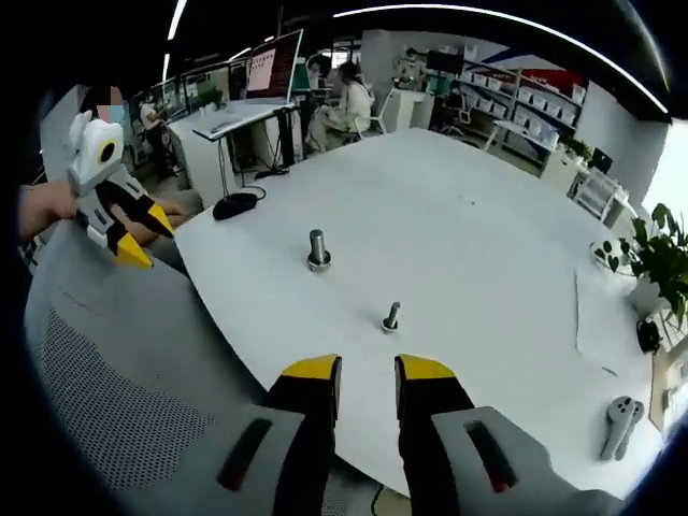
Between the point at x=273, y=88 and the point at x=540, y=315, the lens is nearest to the point at x=540, y=315.
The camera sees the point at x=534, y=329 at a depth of 27.8 cm.
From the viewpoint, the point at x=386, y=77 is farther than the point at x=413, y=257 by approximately 252.0 cm.
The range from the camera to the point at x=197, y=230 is 43.4 cm.
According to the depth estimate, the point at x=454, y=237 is 43.0 cm from the camera.
